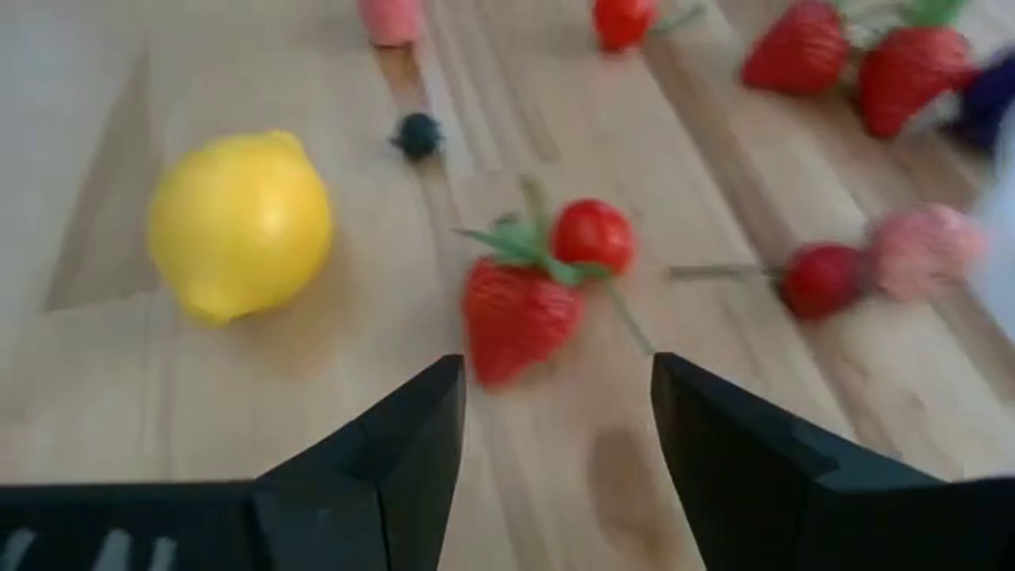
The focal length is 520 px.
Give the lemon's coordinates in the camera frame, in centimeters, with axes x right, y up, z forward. (-6.7, 1.5, 12.4)
